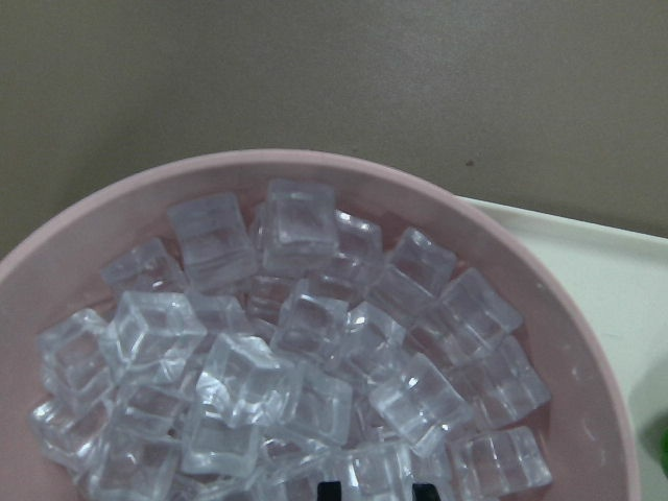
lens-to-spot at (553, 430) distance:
16.4cm
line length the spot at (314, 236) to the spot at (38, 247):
7.7cm
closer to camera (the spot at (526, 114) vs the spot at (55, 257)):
The spot at (55, 257)
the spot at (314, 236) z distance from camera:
15.2cm
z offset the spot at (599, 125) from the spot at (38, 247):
10.5cm
